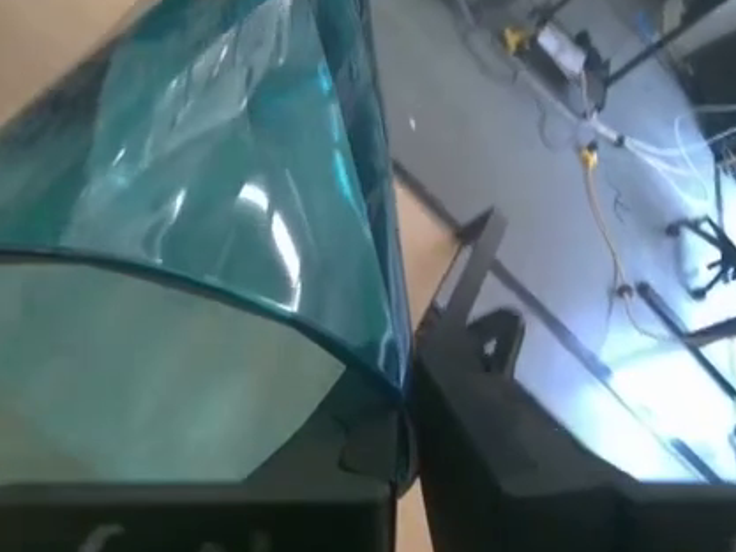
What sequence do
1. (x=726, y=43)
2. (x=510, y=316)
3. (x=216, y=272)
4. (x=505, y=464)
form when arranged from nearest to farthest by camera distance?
(x=505, y=464) → (x=216, y=272) → (x=510, y=316) → (x=726, y=43)

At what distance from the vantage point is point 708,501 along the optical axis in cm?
3.6

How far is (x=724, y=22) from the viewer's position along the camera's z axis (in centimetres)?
338.2

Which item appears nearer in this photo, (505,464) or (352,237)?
(505,464)

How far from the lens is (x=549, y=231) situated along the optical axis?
7.398ft

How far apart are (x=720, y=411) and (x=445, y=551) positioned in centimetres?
282.0

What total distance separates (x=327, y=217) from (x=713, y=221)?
352.0cm

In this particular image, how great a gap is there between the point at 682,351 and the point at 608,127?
119.3cm

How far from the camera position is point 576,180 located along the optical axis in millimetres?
2553

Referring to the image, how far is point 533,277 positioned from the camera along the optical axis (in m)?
2.064

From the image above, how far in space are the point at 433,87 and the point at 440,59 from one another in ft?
0.661

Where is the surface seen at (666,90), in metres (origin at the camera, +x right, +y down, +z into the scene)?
(1.916, -1.192, 3.684)

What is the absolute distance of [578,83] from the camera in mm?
2850

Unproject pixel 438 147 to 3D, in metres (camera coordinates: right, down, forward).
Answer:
(0.252, -0.462, 2.062)

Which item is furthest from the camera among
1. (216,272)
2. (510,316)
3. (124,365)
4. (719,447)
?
(719,447)

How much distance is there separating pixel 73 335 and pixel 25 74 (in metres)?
0.126

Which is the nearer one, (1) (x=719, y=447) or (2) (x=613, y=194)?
(1) (x=719, y=447)

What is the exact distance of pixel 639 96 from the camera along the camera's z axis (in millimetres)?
3380

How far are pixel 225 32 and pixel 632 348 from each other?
2408 mm

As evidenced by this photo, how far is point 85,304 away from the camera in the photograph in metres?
0.135

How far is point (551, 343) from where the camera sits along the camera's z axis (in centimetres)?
197.0

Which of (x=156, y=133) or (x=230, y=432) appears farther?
(x=230, y=432)

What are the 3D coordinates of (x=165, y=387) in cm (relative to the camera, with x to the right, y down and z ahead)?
(-5.0, 2.7, 14.1)
